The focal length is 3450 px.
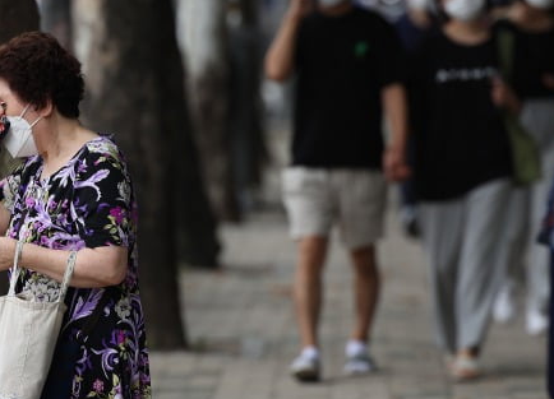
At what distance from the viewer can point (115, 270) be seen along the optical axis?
9160mm

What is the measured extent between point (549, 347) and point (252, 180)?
27588mm

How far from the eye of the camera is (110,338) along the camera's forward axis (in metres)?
9.32

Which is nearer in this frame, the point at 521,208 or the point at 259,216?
the point at 521,208

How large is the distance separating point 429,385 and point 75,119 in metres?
8.80

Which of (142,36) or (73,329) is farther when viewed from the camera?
(142,36)

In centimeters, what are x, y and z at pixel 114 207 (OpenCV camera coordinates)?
(-44, 2, 925)

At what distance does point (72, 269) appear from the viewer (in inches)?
358

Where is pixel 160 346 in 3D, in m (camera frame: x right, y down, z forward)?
(-0.69, 0.87, 20.41)

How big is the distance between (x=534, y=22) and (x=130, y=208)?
11781 millimetres

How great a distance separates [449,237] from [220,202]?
17.8m

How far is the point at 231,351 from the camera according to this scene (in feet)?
68.2

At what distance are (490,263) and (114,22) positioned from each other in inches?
127

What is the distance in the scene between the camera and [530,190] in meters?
21.9

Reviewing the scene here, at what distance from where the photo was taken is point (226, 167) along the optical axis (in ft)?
117

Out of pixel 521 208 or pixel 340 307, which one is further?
pixel 340 307

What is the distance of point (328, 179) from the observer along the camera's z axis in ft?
59.1

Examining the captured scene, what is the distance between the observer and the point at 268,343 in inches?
841

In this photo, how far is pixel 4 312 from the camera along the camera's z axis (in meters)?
9.09

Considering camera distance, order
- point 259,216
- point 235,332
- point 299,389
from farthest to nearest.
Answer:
point 259,216 > point 235,332 > point 299,389

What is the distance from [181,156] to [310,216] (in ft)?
33.6

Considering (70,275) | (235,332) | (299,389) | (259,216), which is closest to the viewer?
(70,275)

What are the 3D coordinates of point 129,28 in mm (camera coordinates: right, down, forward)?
(-880, -1021, 20566)
